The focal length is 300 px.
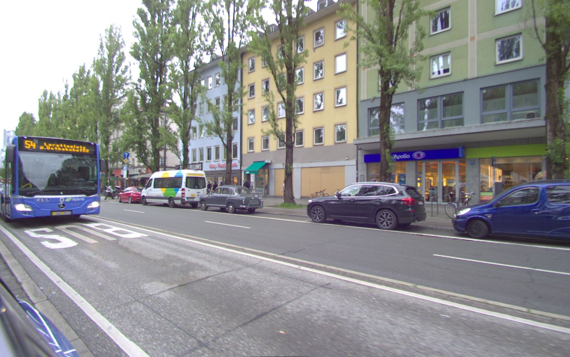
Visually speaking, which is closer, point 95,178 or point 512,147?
point 95,178

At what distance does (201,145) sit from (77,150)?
2787 cm

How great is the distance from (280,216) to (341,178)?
1044 centimetres

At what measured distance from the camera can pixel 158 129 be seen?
33.3 meters

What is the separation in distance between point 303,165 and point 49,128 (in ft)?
224

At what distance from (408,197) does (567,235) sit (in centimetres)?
394

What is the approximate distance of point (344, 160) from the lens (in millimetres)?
24209

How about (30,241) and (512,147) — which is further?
(512,147)

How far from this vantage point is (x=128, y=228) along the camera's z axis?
367 inches

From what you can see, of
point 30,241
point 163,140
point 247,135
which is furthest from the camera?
point 247,135

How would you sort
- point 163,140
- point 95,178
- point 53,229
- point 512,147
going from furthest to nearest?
point 163,140 > point 512,147 > point 95,178 > point 53,229

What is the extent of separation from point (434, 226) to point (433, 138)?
9.20 m

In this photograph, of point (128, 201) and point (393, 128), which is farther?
point (128, 201)

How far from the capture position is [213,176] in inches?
1433

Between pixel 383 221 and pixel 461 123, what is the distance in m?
12.4

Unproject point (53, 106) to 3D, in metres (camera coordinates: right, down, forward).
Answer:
(-52.57, -16.00, 68.46)

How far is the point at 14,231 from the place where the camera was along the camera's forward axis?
900 centimetres

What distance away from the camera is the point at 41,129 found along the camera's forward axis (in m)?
70.8

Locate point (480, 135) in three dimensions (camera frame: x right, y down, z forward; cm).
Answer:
(1154, -235, 1708)

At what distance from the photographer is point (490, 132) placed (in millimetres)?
16344

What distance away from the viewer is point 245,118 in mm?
32759

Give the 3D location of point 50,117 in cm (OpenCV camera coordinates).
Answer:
(-5701, -1432, 7323)

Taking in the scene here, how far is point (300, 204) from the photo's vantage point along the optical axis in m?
21.3
